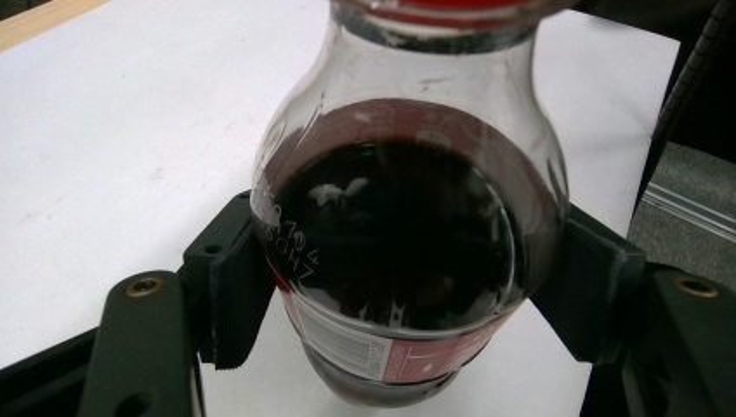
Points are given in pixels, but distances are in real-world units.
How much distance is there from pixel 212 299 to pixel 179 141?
0.229m

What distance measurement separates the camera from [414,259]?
69 mm

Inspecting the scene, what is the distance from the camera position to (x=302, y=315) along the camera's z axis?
83 millimetres

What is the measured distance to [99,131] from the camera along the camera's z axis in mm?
272

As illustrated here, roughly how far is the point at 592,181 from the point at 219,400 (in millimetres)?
260

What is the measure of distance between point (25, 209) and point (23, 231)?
0.018m

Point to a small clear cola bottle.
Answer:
(408, 252)

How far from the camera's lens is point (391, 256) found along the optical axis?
0.069 m

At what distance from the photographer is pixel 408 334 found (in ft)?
0.239

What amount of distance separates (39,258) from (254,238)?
0.674ft

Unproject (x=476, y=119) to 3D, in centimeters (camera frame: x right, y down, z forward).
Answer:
(1.9, -1.6, 6.6)

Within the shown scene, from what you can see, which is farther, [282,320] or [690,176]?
[690,176]

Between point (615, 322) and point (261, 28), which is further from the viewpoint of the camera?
point (261, 28)

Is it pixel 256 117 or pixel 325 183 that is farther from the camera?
pixel 256 117

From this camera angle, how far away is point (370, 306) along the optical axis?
0.235ft

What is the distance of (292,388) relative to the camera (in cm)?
18.0

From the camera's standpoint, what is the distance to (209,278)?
0.076 meters

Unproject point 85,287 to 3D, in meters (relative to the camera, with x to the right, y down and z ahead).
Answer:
(-0.154, 0.043, 0.204)
